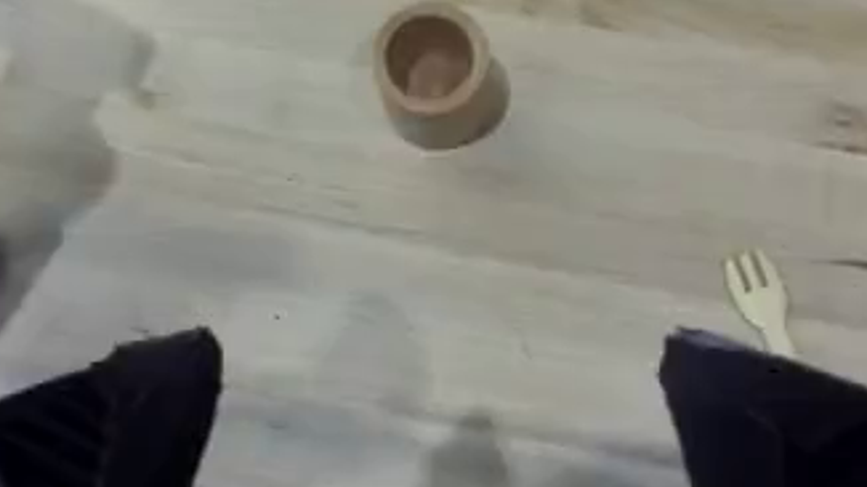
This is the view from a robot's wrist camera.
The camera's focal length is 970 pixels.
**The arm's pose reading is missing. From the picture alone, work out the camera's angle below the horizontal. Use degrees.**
78

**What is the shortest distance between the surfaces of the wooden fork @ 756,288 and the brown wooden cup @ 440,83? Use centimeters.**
14

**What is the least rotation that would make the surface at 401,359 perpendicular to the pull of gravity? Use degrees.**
0

